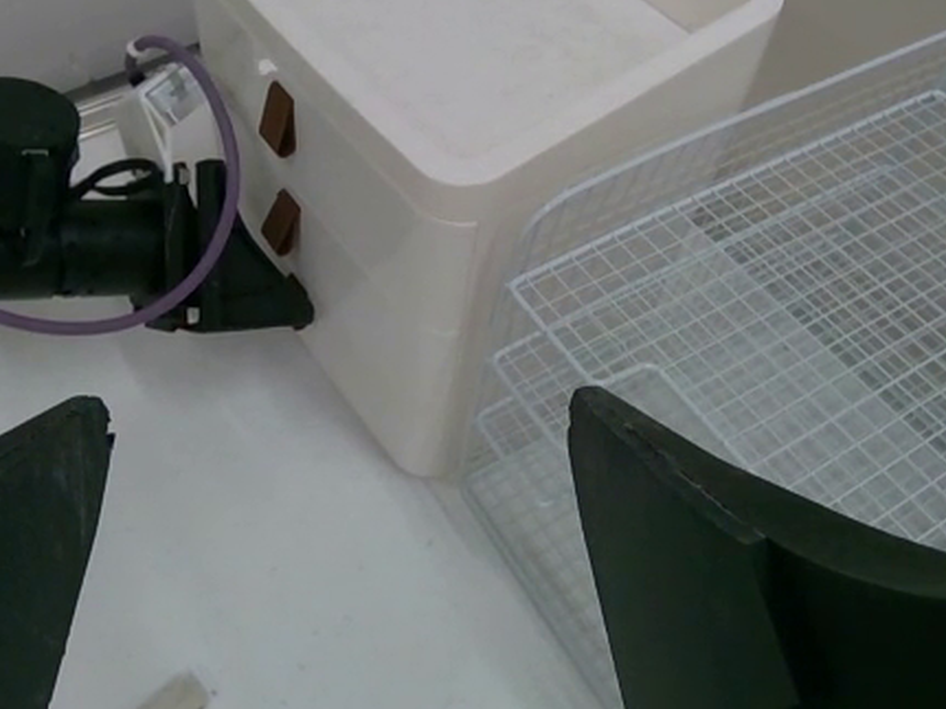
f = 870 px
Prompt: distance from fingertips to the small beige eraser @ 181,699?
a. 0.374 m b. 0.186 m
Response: a.

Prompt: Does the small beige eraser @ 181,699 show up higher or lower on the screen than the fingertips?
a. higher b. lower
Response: b.

